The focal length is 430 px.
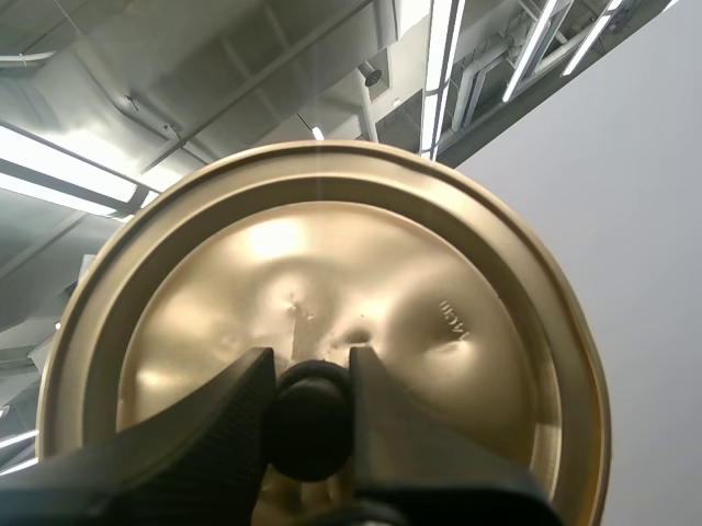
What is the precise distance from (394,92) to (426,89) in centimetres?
28.5

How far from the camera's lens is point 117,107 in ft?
3.376

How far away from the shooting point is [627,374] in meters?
0.293

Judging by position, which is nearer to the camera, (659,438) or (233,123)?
(659,438)

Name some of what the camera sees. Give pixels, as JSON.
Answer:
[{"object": "gold lid", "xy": [329, 317]}]

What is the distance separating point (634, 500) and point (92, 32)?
3.760 ft

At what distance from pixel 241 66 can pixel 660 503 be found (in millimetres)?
1165

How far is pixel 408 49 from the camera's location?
1.528m

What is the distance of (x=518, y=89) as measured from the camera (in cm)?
196.5

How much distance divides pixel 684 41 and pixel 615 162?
0.122 meters

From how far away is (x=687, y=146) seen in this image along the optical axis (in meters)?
0.317

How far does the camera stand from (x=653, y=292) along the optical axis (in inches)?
11.75

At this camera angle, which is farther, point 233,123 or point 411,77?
point 411,77

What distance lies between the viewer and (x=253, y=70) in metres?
1.124

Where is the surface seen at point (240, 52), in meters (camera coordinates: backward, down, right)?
(-1.058, -0.525, -0.294)

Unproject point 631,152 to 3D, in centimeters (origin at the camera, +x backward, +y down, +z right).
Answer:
(-32.5, -8.4, 20.9)

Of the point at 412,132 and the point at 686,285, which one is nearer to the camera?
the point at 686,285

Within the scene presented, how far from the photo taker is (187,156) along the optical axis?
4.048 feet
